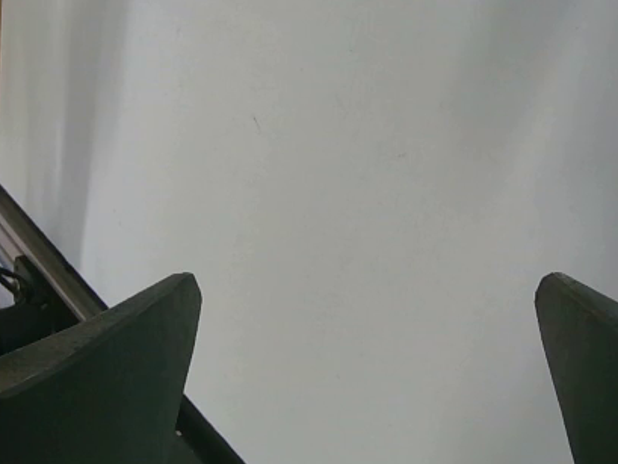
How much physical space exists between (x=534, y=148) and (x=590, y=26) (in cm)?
5.7

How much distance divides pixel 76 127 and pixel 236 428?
1.060 feet

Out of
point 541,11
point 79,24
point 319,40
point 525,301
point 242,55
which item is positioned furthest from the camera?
point 79,24

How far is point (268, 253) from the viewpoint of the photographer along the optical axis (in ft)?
1.334

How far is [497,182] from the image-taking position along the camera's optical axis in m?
0.275

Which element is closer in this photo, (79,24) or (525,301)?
(525,301)

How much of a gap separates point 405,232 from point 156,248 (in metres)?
0.265

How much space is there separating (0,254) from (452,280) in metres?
0.666

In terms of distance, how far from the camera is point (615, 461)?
99 mm

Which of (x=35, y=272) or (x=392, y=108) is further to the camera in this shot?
(x=35, y=272)

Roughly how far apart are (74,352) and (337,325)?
28.1cm

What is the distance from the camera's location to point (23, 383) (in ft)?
0.277

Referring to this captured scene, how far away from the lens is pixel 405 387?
0.339 m

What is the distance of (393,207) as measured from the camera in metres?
0.323

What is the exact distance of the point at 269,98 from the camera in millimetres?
381

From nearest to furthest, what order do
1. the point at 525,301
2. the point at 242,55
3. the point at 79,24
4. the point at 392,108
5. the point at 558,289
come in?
1. the point at 558,289
2. the point at 525,301
3. the point at 392,108
4. the point at 242,55
5. the point at 79,24

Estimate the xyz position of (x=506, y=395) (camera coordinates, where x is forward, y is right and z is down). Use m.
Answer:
(0.291, 0.100, 0.082)

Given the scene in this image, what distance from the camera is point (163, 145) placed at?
479 millimetres

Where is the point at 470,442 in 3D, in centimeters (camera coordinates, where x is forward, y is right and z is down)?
(31.2, 8.7, 11.3)

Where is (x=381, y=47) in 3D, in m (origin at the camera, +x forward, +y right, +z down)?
(0.311, 0.039, -0.099)

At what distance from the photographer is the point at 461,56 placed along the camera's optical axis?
27.8cm

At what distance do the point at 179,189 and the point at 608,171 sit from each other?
12.88 inches

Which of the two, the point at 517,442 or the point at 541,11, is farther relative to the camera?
the point at 517,442
